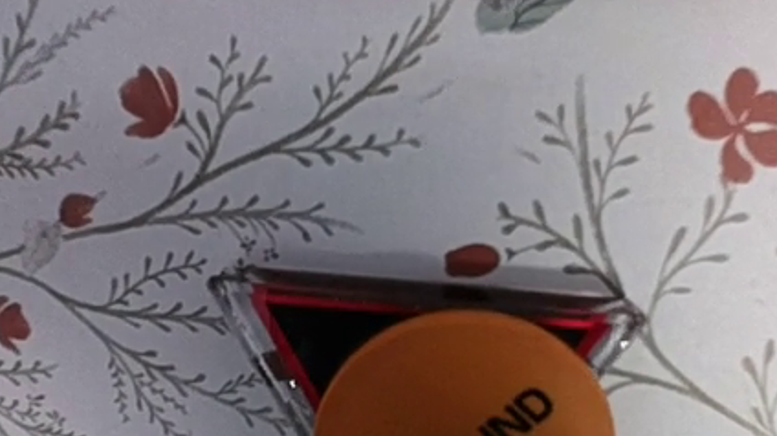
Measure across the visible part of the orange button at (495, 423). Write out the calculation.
Physical span ≈ 4.6 cm
Opposite edges: (317, 417), (613, 428)
Span in pixels = sqrt((613 - 317)^2 + (428 - 417)^2) = 296 px
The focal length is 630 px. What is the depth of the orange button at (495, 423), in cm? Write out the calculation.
Distance = focal length * physical span / span in pixels = 630 * 4.6 / 296 = 9.8 cm
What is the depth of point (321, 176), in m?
0.096
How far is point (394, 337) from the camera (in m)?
0.091
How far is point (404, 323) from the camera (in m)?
0.093
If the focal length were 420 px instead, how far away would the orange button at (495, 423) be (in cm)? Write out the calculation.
Distance = focal length * physical span / span in pixels = 420 * 4.6 / 296 = 6.5 cm
